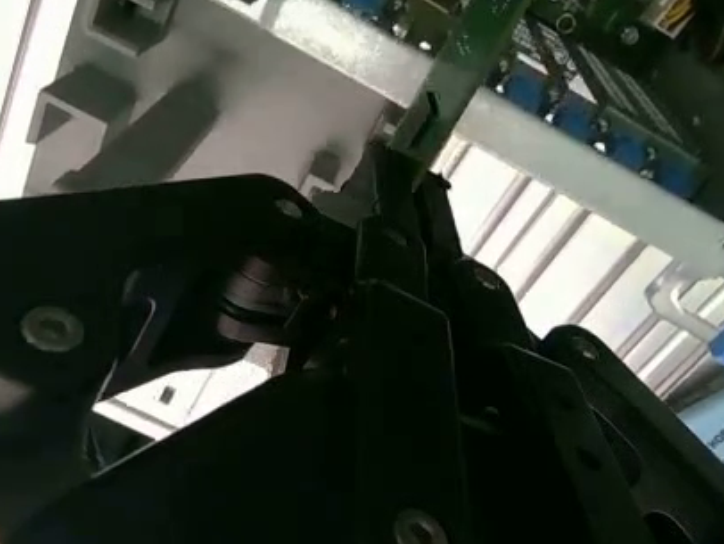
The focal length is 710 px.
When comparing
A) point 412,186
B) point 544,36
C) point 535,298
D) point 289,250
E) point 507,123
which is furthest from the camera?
point 535,298

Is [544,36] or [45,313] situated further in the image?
[544,36]

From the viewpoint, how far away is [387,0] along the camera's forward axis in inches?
8.71

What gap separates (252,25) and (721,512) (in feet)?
1.051

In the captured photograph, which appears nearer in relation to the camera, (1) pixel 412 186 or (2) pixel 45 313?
(2) pixel 45 313

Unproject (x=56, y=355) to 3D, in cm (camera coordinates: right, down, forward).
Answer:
(-3.1, 0.9, 7.2)

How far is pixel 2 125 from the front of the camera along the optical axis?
40.8cm

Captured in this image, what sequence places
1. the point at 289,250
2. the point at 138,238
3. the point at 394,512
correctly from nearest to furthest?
the point at 394,512, the point at 138,238, the point at 289,250

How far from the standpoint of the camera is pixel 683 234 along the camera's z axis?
215 mm

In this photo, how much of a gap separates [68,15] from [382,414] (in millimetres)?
363

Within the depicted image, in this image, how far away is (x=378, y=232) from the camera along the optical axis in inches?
4.78

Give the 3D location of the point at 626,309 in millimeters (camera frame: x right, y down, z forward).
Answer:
(160, 22, 430)

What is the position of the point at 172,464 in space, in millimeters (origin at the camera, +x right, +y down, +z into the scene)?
(-19, 19, 70)

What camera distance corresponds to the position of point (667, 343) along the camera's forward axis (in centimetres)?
44.1

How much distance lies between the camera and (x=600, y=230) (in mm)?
404

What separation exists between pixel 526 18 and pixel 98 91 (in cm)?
22.0

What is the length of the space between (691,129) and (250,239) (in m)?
0.227

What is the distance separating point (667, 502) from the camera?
0.104 meters

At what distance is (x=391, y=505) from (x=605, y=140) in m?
0.203

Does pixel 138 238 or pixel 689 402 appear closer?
pixel 138 238

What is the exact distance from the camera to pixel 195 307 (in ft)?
0.356

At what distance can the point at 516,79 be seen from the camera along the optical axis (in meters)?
0.232

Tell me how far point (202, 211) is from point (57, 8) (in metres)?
0.323
